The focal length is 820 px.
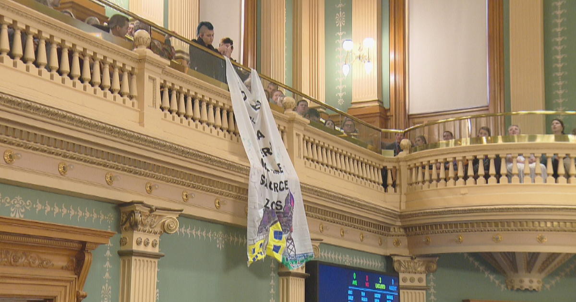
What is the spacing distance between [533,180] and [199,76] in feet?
15.7

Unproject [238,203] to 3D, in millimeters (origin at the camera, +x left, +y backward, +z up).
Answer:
(485, -8117, -518)

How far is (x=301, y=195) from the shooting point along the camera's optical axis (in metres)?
8.61

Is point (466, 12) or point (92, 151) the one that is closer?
point (92, 151)

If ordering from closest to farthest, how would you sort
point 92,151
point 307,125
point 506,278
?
point 92,151 → point 307,125 → point 506,278

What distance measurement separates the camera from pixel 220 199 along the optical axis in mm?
7871

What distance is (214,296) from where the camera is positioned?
25.5 feet

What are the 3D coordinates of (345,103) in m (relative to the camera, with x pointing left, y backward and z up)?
(-1.05, -14.91, 0.86)

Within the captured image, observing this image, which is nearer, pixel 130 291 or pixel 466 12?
pixel 130 291

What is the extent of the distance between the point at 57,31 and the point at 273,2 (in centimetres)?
941

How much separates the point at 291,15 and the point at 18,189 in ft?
32.7

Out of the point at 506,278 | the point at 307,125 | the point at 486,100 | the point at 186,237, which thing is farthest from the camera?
the point at 486,100

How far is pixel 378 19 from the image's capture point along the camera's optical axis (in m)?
15.0

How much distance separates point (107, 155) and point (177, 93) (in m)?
1.30

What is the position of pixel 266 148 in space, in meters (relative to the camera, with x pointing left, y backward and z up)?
(0.21, -8.27, 0.03)

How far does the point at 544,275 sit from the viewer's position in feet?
36.5

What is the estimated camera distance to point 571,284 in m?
11.1

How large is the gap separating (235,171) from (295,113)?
1.45 m

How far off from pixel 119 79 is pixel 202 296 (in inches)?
84.7

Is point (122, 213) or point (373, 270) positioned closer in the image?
point (122, 213)

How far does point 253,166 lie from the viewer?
7.89 metres

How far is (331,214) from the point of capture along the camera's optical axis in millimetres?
9664

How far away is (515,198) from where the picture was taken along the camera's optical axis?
10.2m
